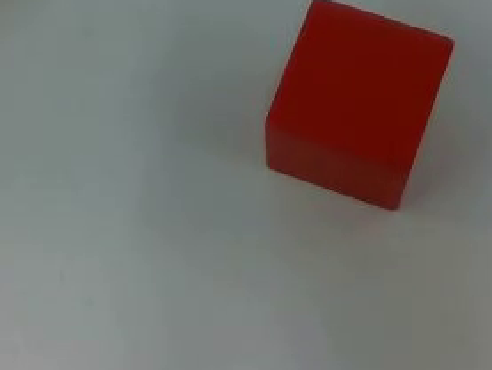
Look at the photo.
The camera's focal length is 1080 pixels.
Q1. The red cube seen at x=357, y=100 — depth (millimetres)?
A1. It's 341 millimetres away.

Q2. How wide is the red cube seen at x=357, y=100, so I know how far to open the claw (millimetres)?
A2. Maybe 49 millimetres.

